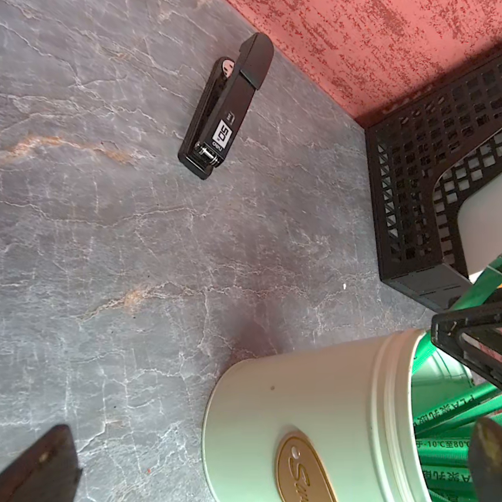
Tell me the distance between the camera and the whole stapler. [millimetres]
approx. 343mm
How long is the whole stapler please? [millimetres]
approx. 146mm
